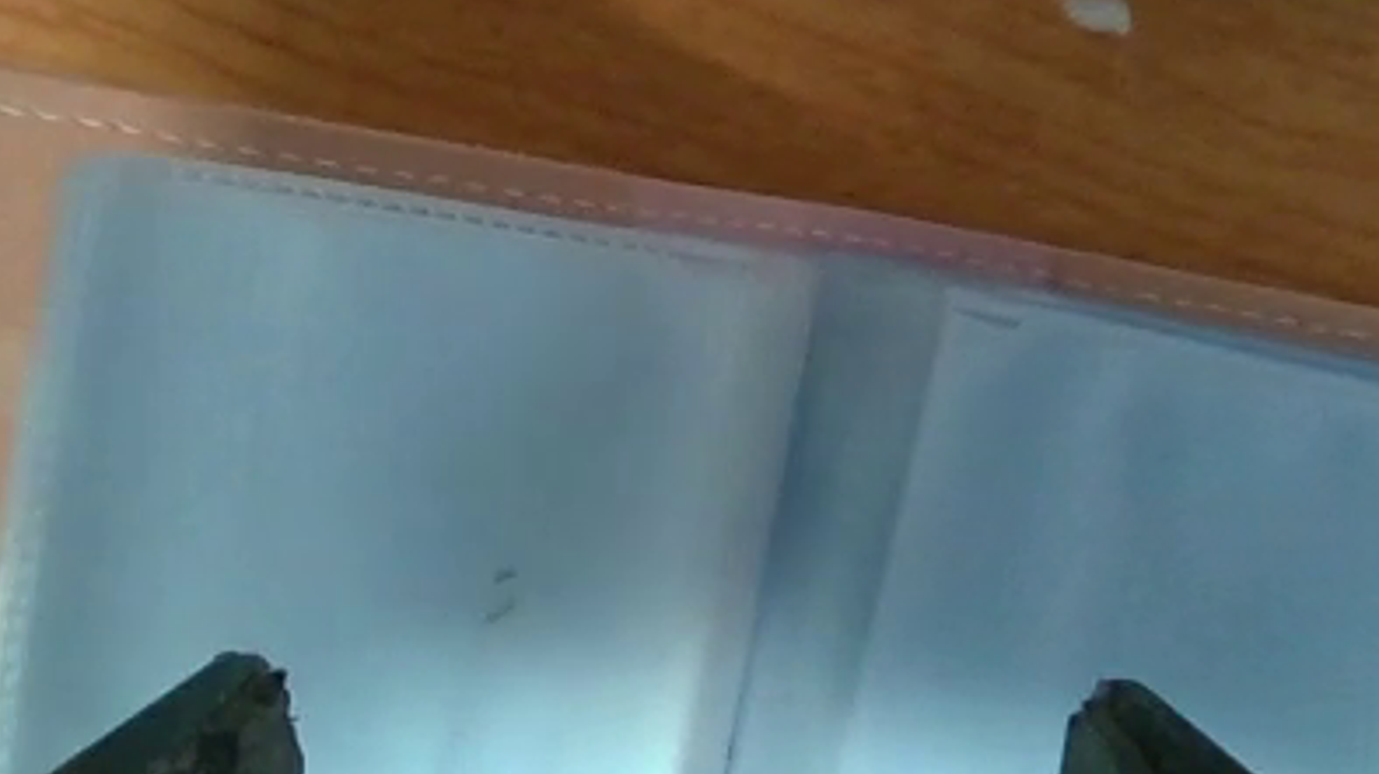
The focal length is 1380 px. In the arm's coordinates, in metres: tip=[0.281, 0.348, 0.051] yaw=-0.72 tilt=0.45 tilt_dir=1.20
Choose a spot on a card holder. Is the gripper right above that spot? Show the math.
Card holder: pixel (939, 478)
Where the gripper would land: (742, 609)
Offset right in the image ≈ 0.017 m
Offset up in the image ≈ 0.012 m
Image right, in the arm's axes = (cos(yaw), sin(yaw)) = (cos(-0.72), sin(-0.72)) = (0.752, -0.659)
Image up, in the arm's axes = (-sin(yaw), cos(yaw)) = (0.659, 0.752)
Move = offset right × image right + offset up × image up = 0.017 × (0.752, -0.659) + 0.012 × (0.659, 0.752) = (0.021, -0.002) m
Target = tip + move = (0.281, 0.348) + (0.021, -0.002) = (0.302, 0.346) m
Distance to move = √(0.021² + (-0.002)²) = 0.021 m
Lined up (within 0.02 m)? 0.021 ≥ 0.02, so no
